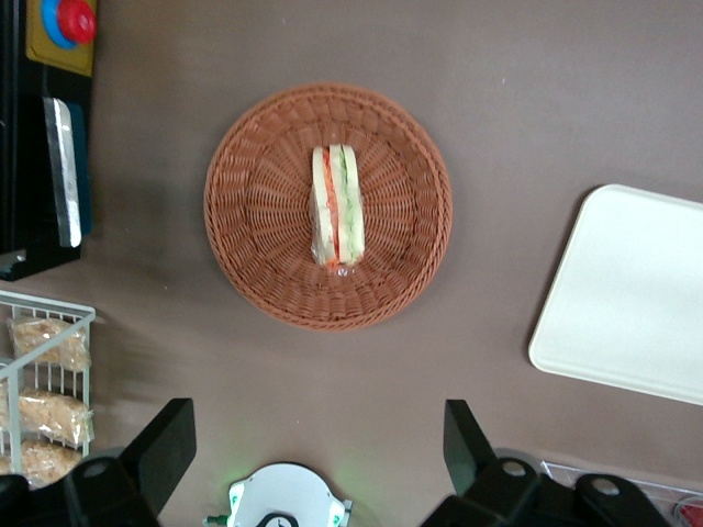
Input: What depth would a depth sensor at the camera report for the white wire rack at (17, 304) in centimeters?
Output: approximately 59.5 centimetres
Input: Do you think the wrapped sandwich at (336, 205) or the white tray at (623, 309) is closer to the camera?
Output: the wrapped sandwich
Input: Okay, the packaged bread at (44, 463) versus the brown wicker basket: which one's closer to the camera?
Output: the brown wicker basket
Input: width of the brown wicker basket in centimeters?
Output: approximately 29.2 centimetres
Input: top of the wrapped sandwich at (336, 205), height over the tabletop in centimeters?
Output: approximately 11.7 centimetres
